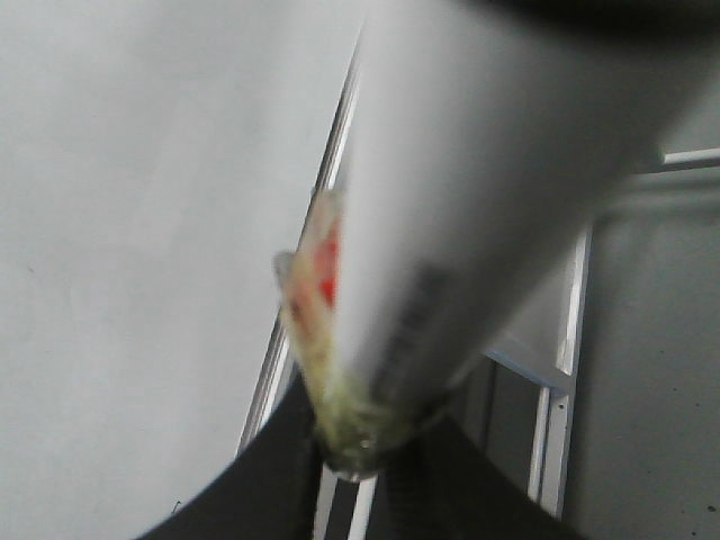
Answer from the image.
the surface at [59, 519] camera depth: 21.0 centimeters
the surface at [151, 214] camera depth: 24.4 centimeters
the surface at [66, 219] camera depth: 21.7 centimeters
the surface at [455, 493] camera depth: 7.1 centimeters
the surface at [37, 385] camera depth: 20.7 centimeters
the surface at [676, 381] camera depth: 86.3 centimeters
